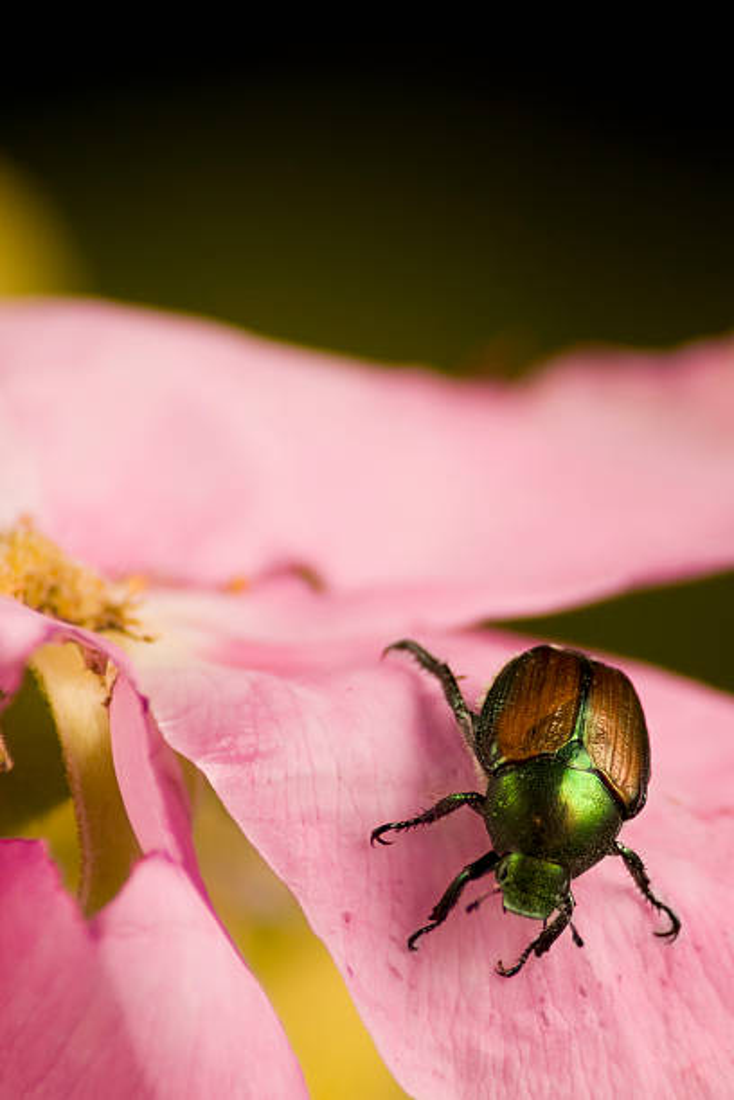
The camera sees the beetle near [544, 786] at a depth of 77 millimeters.
